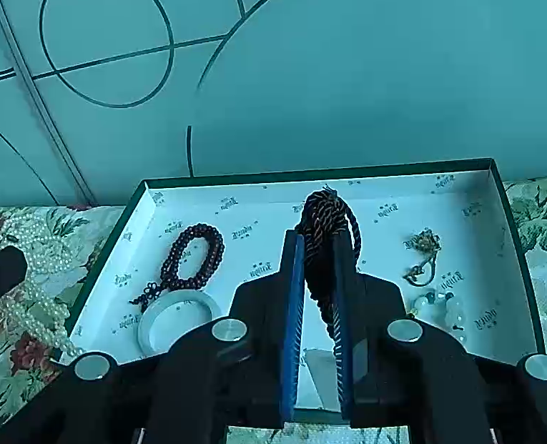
The estimated depth of the point at (x=545, y=268) from the camera is 290 millimetres.
Seen from the camera, the point at (x=136, y=372) lies at a depth of 81 millimetres.
The point at (x=435, y=36) lies at roughly 317 millimetres from the camera.
The Euclidean distance from the point at (x=545, y=268) to the point at (x=136, y=372) measures 312 millimetres.
